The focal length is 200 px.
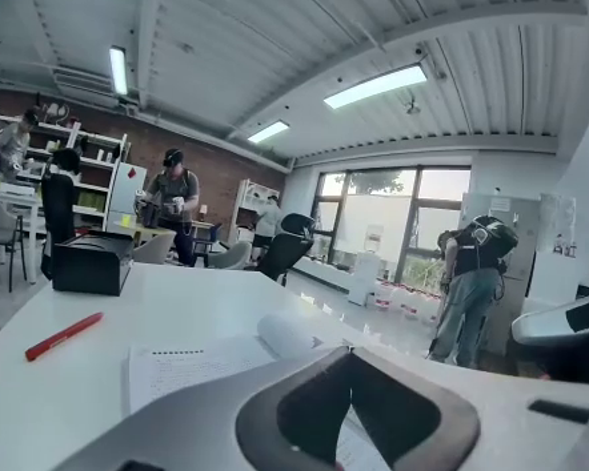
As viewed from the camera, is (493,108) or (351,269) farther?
(351,269)

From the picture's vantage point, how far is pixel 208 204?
432.6cm

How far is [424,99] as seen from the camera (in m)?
1.851

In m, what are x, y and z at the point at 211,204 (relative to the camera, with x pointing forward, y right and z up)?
(4.355, -1.793, 0.672)

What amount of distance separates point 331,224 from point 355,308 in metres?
2.184

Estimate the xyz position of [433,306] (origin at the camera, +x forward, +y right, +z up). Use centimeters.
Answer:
(200.8, 170.1, -89.6)

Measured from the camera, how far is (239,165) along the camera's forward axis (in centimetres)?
462.9

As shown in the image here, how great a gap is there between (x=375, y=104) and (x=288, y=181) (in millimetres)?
3237

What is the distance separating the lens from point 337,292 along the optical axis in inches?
133.31

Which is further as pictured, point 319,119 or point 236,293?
point 319,119

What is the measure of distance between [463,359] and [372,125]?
10.979ft

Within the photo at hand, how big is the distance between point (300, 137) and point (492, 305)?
428.2 cm

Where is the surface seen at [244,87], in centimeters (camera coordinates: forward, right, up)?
(267.4, -82.1, 215.8)

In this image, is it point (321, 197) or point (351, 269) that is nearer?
point (351, 269)

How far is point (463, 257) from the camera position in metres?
1.249

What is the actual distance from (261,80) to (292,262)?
250.1 centimetres

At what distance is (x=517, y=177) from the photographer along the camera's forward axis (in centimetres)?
155.9

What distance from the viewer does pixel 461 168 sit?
2.417 meters

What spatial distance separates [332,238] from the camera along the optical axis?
4.267m

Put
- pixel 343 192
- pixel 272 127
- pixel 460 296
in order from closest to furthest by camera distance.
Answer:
pixel 460 296 < pixel 272 127 < pixel 343 192

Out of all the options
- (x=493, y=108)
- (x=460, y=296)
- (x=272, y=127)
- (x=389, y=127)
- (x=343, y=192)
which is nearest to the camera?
(x=460, y=296)

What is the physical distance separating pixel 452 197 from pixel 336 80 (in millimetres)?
2394

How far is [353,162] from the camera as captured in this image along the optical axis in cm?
384.8
